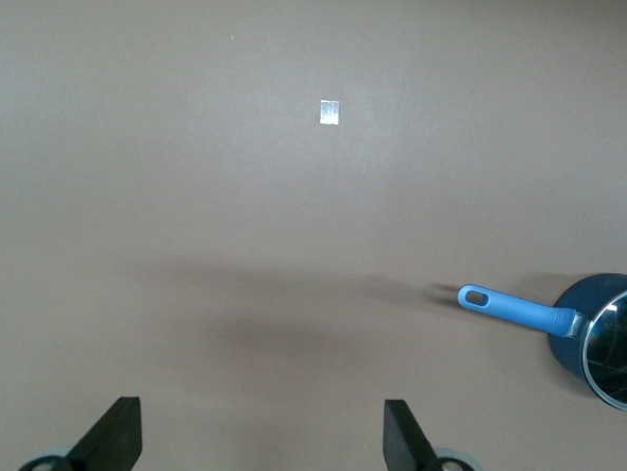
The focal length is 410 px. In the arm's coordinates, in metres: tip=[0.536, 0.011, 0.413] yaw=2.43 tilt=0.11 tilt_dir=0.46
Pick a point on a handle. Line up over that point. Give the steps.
Handle: at (510, 306)
Going straight down, the gripper lands at: (295, 239)
Gap right in the image ≈ 0.256 m
Gap up in the image ≈ -0.069 m
Image right, in the arm's axes = (cos(yaw), sin(yaw)) = (cos(2.43), sin(2.43)) = (-0.757, 0.653)
Image up, in the arm's axes = (-sin(yaw), cos(yaw)) = (-0.653, -0.757)
Move = gap right * image right + gap up * image up = 0.256 * (-0.757, 0.653) + (-0.069) * (-0.653, -0.757) = (-0.149, 0.219) m
New position = tip + move = (0.536, 0.011) + (-0.149, 0.219) = (0.387, 0.230) m
Distance to move = sqrt((-0.149)^2 + 0.219^2) = 0.265 m
Lined up before moving (within 0.02 m)? 0.265 >= 0.02, so no
